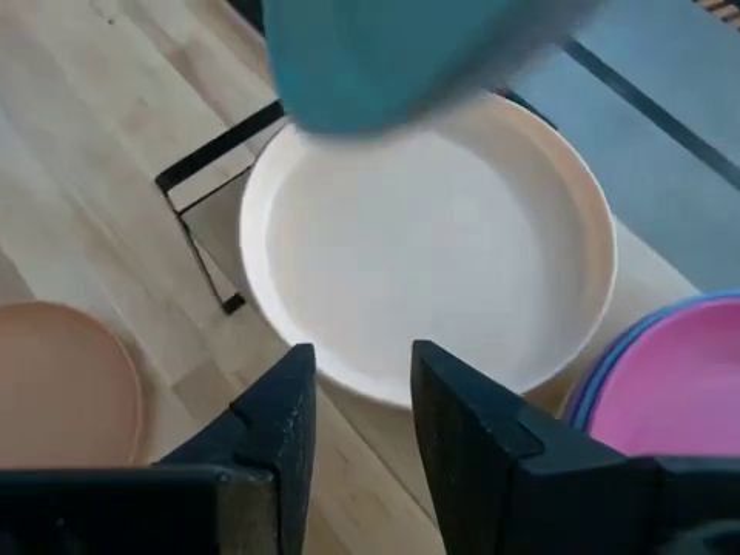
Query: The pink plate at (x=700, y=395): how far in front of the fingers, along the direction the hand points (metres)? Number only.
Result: 0.095
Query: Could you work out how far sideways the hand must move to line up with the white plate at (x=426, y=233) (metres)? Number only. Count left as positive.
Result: -0.050
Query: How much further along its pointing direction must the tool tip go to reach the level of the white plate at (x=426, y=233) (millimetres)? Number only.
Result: 177
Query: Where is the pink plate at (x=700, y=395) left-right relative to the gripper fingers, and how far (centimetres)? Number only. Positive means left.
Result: -16.2
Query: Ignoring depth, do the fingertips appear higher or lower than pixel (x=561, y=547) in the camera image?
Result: higher
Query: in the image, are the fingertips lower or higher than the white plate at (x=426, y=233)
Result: lower
